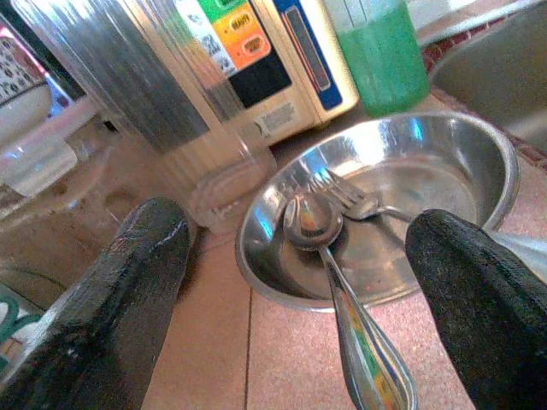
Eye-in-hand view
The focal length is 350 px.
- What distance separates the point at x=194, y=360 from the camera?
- 210 millimeters.
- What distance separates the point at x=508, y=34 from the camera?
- 365 millimeters.
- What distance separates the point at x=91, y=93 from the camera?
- 234 millimeters.
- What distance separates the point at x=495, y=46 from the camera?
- 371 millimeters.
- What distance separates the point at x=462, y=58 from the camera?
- 372 millimeters.
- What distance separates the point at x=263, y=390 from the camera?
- 173 millimeters.
